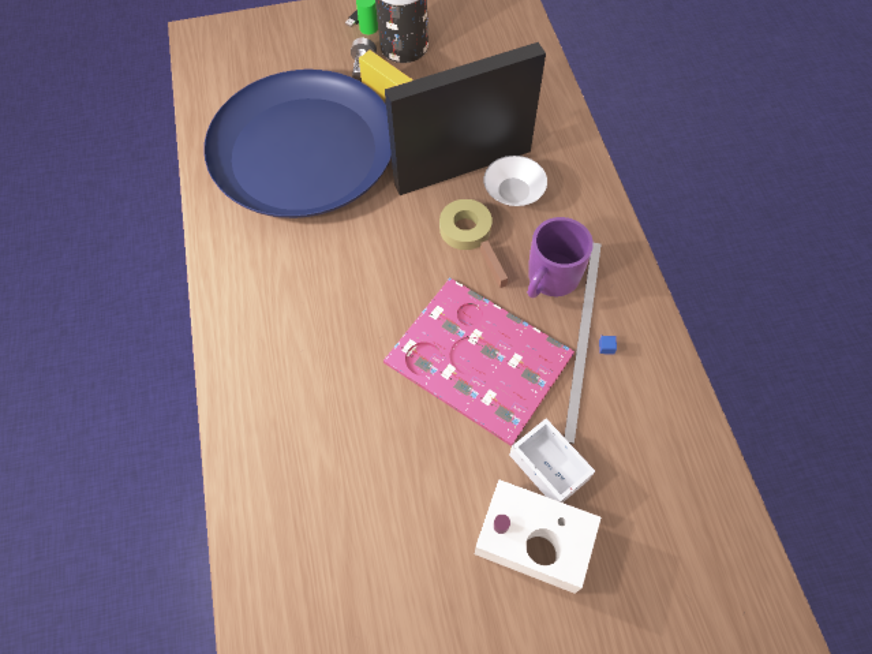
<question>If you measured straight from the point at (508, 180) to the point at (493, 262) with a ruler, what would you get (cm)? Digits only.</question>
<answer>14.1</answer>
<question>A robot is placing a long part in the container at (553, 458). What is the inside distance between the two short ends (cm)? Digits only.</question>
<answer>6.7</answer>
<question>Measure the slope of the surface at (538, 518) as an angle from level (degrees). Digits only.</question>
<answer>0</answer>
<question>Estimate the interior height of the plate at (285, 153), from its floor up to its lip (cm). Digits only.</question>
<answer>2.7</answer>
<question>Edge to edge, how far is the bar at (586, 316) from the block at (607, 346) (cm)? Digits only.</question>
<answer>1.3</answer>
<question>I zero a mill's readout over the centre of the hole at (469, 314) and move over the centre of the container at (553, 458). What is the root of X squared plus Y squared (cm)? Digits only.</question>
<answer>20.6</answer>
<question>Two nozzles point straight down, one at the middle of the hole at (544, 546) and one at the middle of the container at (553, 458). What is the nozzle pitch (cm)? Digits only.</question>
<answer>9.5</answer>
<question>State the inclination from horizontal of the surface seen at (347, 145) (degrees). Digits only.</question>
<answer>0</answer>
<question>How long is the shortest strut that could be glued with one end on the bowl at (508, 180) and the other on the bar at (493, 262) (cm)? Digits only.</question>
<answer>5.6</answer>
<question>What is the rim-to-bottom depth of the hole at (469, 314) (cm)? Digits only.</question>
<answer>0.6</answer>
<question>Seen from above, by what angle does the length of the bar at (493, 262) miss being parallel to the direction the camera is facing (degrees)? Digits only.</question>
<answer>21</answer>
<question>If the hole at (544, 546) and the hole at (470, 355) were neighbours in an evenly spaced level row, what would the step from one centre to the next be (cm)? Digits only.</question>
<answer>23.5</answer>
